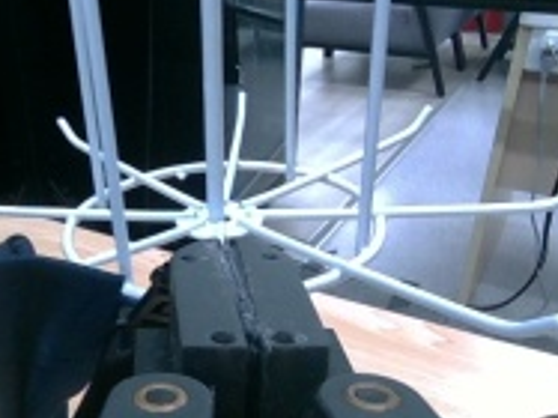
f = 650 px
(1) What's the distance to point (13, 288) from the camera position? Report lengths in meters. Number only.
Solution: 0.14
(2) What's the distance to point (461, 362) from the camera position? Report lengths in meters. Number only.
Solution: 0.47
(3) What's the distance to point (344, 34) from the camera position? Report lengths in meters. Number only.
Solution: 3.11
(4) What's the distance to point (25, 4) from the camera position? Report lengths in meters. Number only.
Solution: 1.34
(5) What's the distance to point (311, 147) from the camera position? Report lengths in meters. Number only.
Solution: 2.60
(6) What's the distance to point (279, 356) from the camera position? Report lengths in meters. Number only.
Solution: 0.08
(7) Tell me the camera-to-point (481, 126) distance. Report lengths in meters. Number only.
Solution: 2.84
